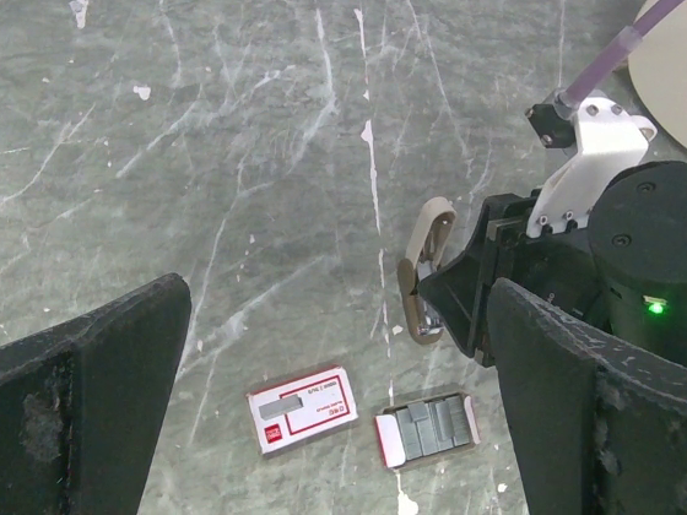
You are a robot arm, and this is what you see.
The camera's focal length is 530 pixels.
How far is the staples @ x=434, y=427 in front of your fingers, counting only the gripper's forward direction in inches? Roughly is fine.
Approx. 2 in.
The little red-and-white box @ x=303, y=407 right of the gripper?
No.
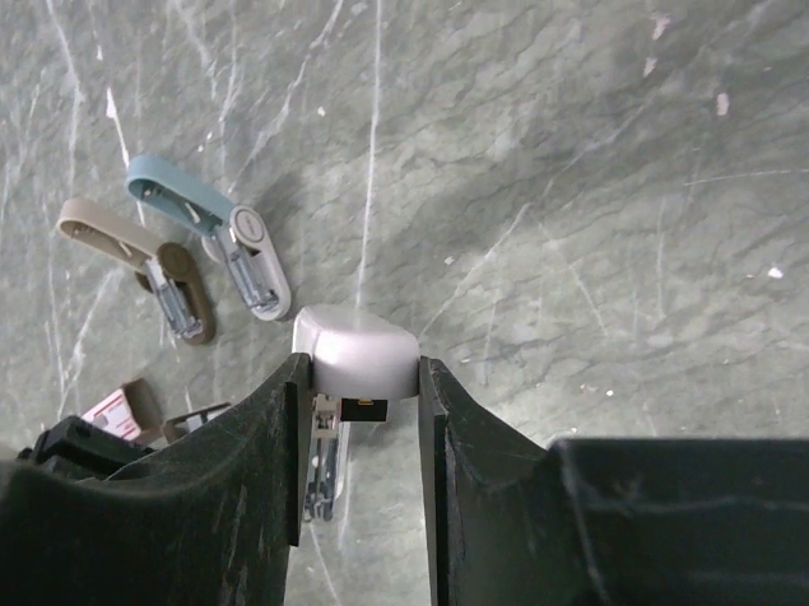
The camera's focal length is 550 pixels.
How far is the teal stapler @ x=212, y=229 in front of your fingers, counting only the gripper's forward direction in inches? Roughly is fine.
Approx. 6 in.
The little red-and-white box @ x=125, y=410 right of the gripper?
No.
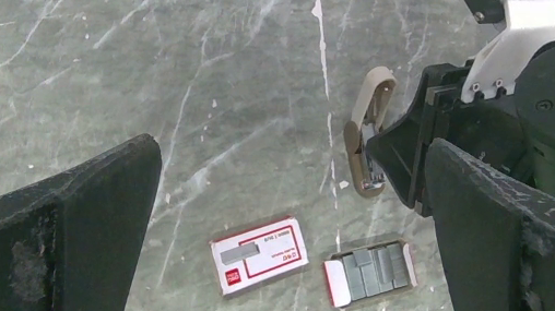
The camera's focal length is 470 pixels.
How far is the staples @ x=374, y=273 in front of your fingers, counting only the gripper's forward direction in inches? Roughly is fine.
Approx. 2 in.
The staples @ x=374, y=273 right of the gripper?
Yes.
